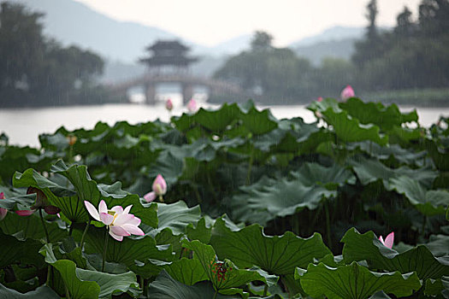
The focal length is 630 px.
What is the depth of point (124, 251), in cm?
211.9
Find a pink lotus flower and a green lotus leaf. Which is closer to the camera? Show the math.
Pink lotus flower: at (115, 219), depth ≈ 195.6 cm
Green lotus leaf: at (266, 248), depth ≈ 224.6 cm
Comparison: 195.6 < 224.6
Answer: pink lotus flower
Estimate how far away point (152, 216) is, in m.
2.088
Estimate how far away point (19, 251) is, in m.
2.060
